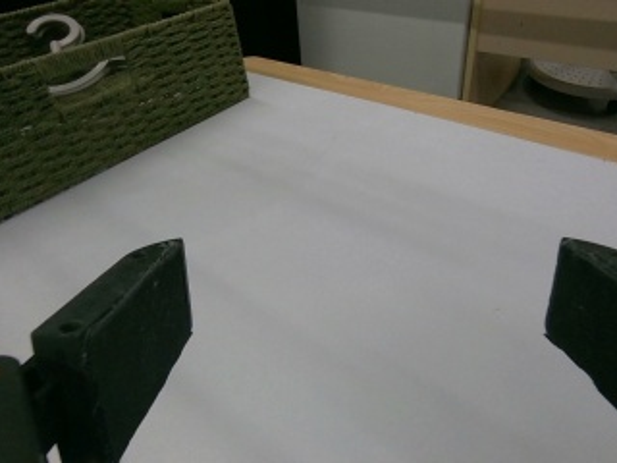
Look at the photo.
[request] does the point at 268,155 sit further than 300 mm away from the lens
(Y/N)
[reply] Y
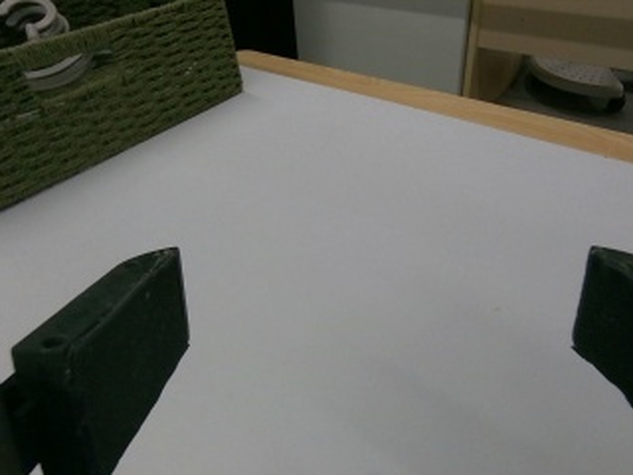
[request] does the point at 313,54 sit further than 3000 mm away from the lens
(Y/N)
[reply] N
